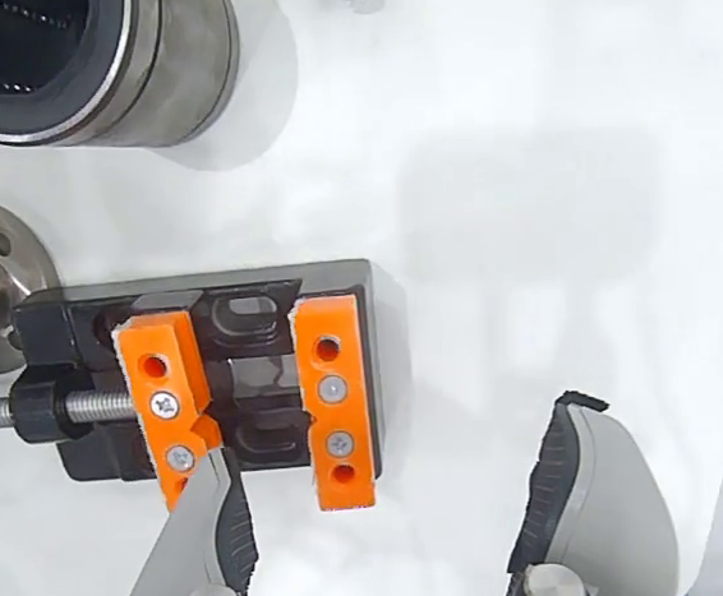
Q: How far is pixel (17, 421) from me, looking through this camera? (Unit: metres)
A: 0.177 m
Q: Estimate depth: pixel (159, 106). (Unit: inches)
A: 5.7 in
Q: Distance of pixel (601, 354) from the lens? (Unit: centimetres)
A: 19.6 cm
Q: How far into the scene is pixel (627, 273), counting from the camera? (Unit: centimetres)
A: 19.0 cm
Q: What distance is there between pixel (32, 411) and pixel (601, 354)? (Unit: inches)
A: 6.8 in
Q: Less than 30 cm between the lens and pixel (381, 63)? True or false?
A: true
